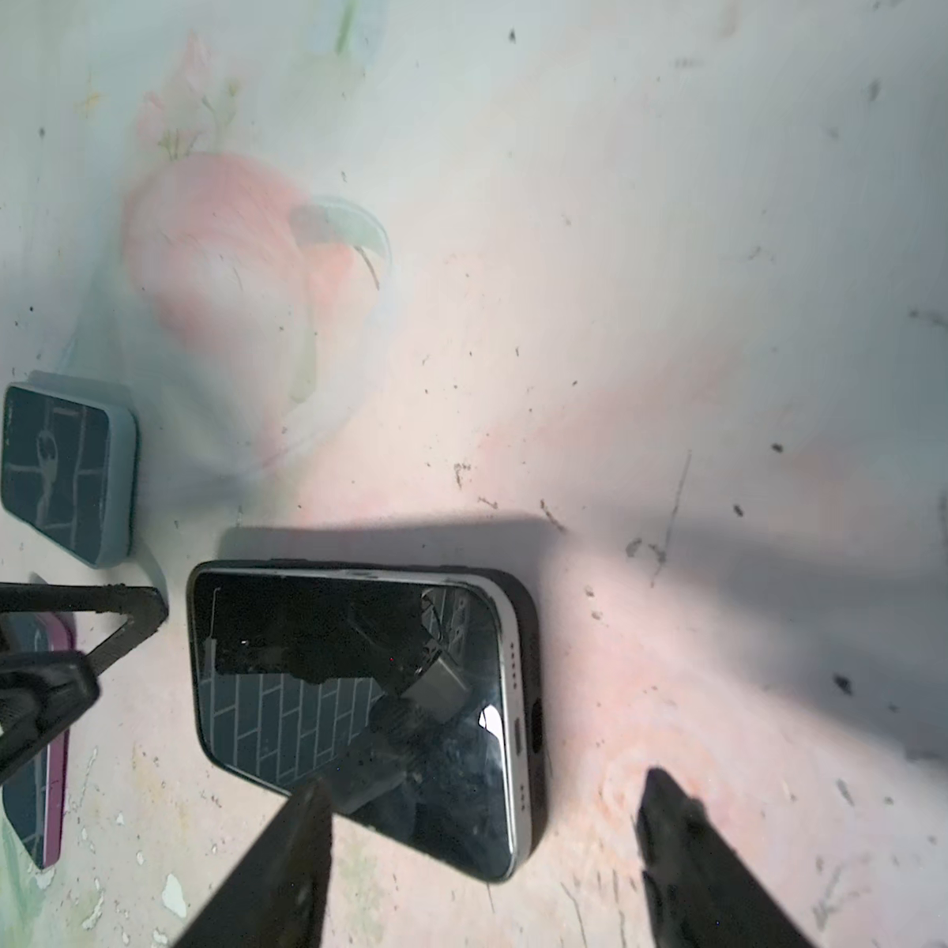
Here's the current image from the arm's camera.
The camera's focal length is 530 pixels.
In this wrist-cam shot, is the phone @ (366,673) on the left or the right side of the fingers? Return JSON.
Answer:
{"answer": "left"}
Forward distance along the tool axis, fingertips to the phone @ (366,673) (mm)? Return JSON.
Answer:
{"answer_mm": 54}
